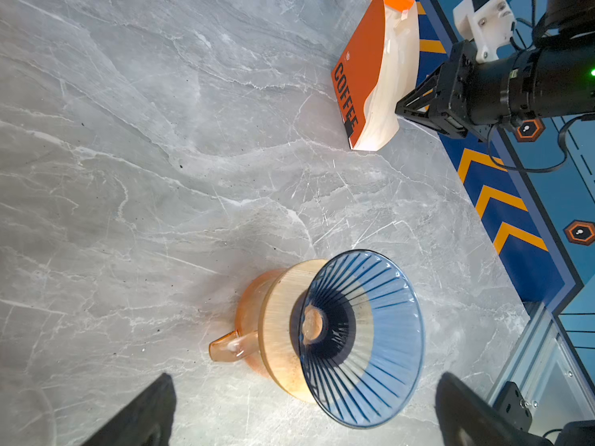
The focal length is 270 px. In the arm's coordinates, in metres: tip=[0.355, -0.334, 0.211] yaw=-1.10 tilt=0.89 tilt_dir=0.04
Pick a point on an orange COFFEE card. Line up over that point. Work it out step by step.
Orange COFFEE card: at (365, 75)
Spot straight below the gripper: (228, 360)
Gap right in the image ≈ 0.148 m
Gap up in the image ≈ 0.315 m
Image right, in the arm's axes = (cos(yaw), sin(yaw)) = (cos(-1.10), sin(-1.10)) = (0.454, -0.891)
Image up, in the arm's axes = (-sin(yaw), cos(yaw)) = (0.891, 0.454)
Move = gap right × image right + gap up × image up = 0.148 × (0.454, -0.891) + 0.315 × (0.891, 0.454) = (0.348, 0.011) m
Goal = tip + move = (0.355, -0.334) + (0.348, 0.011) = (0.703, -0.323) m
Distance to move = √(0.348² + 0.011²) = 0.348 m
Lined up before moving (within 0.02 m)? 0.348 ≥ 0.02, so no
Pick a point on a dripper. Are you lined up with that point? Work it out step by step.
Dripper: at (365, 345)
Spot straight below the gripper: (228, 360)
Gap right in the image ≈ 0.095 m
Gap up in the image ≈ 0.008 m
Image right, in the arm's axes = (cos(yaw), sin(yaw)) = (cos(-1.10), sin(-1.10)) = (0.454, -0.891)
Image up, in the arm's axes = (-sin(yaw), cos(yaw)) = (0.891, 0.454)
Move = gap right × image right + gap up × image up = 0.095 × (0.454, -0.891) + 0.008 × (0.891, 0.454) = (0.050, -0.081) m
Goal = tip + move = (0.355, -0.334) + (0.050, -0.081) = (0.405, -0.415) m
Distance to move = √(0.050² + (-0.081)²) = 0.095 m
Lined up (within 0.02 m)? 0.095 ≥ 0.02, so no
